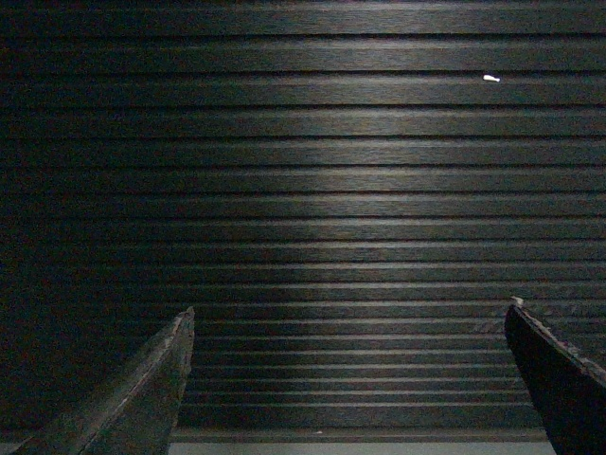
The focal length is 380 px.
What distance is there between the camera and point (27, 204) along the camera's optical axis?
1.019 feet

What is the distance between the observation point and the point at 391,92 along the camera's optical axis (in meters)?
0.269

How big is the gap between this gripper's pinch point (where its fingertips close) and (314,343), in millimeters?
310

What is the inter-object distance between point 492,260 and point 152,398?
1.063ft

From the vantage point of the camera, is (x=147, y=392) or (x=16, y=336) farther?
(x=16, y=336)

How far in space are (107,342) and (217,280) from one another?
14.2 centimetres

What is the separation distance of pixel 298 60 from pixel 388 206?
0.131 meters

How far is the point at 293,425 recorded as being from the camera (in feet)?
1.545

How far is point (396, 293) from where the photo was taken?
361 millimetres

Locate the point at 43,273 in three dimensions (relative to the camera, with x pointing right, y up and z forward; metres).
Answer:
(-0.245, -0.035, 0.344)

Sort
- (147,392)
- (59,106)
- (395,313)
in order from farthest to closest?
1. (395,313)
2. (59,106)
3. (147,392)

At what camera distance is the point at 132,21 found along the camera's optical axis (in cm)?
24.8

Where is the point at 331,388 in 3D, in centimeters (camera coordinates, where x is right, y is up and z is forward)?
(2.4, -17.6, 43.3)

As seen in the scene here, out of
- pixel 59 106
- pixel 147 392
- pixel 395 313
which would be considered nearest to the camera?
pixel 147 392

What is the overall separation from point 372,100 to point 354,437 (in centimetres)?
40.1

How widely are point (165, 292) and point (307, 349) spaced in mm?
156

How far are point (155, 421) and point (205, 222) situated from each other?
0.251m

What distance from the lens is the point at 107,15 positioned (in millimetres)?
247

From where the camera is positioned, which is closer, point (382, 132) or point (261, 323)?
point (382, 132)

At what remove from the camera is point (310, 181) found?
0.985ft

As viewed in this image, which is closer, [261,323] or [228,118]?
[228,118]

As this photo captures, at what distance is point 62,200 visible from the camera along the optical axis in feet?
1.018

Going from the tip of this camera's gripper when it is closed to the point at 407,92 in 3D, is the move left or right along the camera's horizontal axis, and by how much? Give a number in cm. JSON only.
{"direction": "right", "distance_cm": 6.0}

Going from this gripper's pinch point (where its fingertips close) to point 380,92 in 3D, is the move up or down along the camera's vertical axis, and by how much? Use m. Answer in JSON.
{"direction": "up", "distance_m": 0.124}

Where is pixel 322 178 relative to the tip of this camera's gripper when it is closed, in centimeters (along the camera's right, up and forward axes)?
(0.0, 6.7, 19.7)

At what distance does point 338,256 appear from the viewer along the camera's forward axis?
1.109ft

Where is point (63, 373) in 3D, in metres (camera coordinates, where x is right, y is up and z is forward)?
(-0.267, -0.150, 0.408)
